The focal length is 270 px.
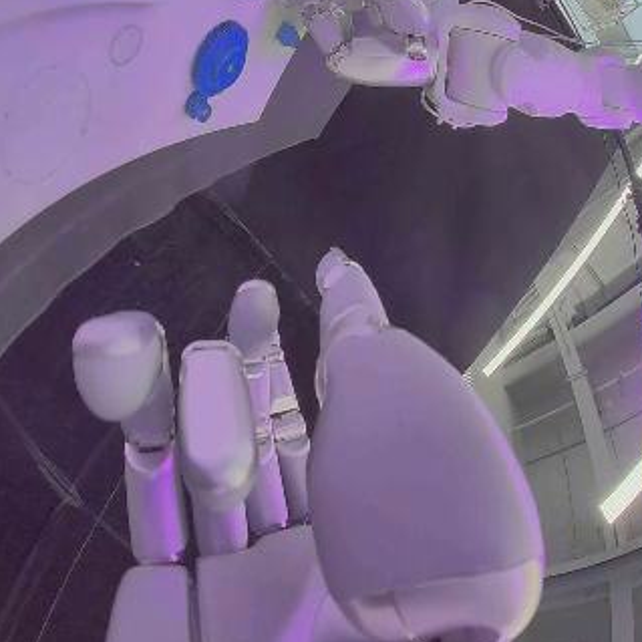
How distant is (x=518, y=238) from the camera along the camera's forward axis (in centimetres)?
101.1

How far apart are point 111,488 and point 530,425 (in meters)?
3.253

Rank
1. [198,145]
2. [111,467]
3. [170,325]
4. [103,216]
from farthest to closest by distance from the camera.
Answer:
[170,325], [111,467], [198,145], [103,216]

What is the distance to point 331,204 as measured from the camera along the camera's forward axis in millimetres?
951

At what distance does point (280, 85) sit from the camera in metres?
0.335

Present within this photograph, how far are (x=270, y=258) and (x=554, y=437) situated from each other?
2910 millimetres

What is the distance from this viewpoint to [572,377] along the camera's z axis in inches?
69.24

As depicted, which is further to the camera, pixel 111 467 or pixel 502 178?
pixel 502 178

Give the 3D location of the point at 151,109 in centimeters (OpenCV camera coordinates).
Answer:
(-13.0, -13.4, 16.8)

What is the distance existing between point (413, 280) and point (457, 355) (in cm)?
41.7

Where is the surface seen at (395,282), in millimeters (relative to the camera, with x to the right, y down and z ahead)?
(301, -128, 1083)

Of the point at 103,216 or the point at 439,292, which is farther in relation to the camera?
the point at 439,292

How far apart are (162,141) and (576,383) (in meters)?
2.856

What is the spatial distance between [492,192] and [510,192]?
0.313 ft

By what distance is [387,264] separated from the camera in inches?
41.47

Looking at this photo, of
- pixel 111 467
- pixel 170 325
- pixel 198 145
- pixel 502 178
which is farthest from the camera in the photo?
pixel 502 178

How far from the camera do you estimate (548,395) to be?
2.179 meters

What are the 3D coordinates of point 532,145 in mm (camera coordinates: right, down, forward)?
(869, -626, 862)

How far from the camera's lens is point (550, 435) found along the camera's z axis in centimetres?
202.7

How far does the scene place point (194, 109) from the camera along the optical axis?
20.1 cm

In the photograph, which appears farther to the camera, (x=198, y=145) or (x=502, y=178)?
(x=502, y=178)

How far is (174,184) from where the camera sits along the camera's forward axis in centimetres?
27.8

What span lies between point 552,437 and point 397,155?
8.845ft
